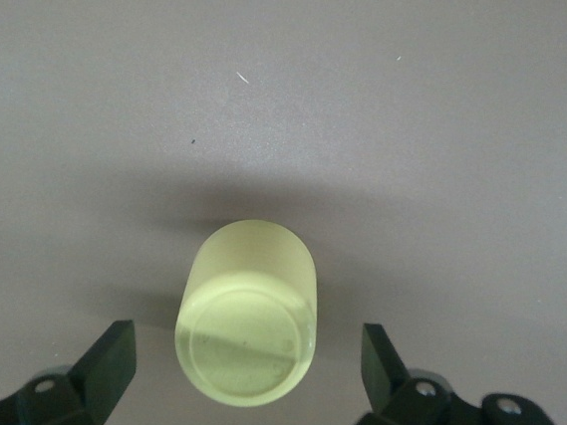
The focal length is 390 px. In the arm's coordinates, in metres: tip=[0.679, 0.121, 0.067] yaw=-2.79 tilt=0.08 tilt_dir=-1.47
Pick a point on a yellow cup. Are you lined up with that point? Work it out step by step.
Yellow cup: pixel (248, 313)
Going straight down, the gripper lands at: (252, 332)
Gap right in the picture ≈ 0.000 m
Gap up in the picture ≈ 0.014 m
Picture right, in the arm's axes = (cos(yaw), sin(yaw)) = (cos(-2.79), sin(-2.79)) = (-0.939, -0.344)
Picture up, in the arm's axes = (-sin(yaw), cos(yaw)) = (0.344, -0.939)
Move = gap right × picture right + gap up × picture up = 0.000 × (-0.939, -0.344) + 0.014 × (0.344, -0.939) = (0.005, -0.013) m
Goal = tip + move = (0.679, 0.121) + (0.005, -0.013) = (0.684, 0.108) m
Length of the move = √(0.005² + (-0.013)²) = 0.014 m
Lined up (within 0.02 m)? 0.014 < 0.02, so yes
